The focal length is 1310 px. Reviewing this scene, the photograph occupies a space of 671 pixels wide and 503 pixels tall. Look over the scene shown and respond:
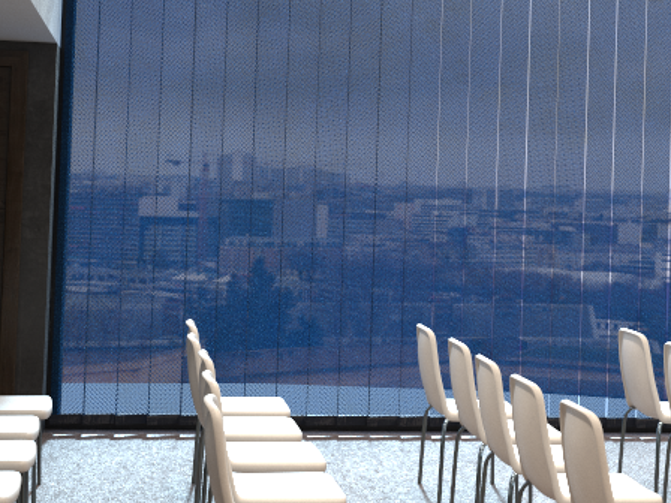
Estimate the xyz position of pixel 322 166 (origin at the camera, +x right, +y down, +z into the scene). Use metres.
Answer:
(-0.08, -0.56, 8.62)

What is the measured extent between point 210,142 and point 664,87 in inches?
123

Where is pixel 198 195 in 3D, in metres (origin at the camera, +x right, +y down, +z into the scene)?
(-0.89, -0.37, 8.52)

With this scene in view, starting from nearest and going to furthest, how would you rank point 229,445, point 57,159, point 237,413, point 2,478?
point 2,478 < point 229,445 < point 237,413 < point 57,159

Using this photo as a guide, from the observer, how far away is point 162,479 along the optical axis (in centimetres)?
727

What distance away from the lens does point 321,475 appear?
5340 millimetres

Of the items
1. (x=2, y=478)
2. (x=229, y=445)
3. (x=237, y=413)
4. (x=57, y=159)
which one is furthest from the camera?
(x=57, y=159)

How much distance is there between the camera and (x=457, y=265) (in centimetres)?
882

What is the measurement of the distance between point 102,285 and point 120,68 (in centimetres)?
140

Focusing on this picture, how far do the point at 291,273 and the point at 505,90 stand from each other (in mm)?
1886

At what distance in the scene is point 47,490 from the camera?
22.8ft

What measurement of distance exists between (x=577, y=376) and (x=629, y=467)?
1093mm

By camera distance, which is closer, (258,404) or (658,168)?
(258,404)

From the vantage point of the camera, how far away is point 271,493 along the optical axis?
510 centimetres

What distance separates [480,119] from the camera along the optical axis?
8768mm

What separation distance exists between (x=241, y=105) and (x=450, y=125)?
4.58 ft

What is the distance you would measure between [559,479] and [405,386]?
3.36 m

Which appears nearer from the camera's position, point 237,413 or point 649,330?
point 237,413

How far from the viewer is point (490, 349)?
888 centimetres

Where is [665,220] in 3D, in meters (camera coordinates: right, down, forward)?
(2.27, -0.22, 9.02)

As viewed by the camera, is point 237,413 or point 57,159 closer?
point 237,413

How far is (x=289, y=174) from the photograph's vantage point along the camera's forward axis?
859cm

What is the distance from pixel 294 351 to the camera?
8675 millimetres
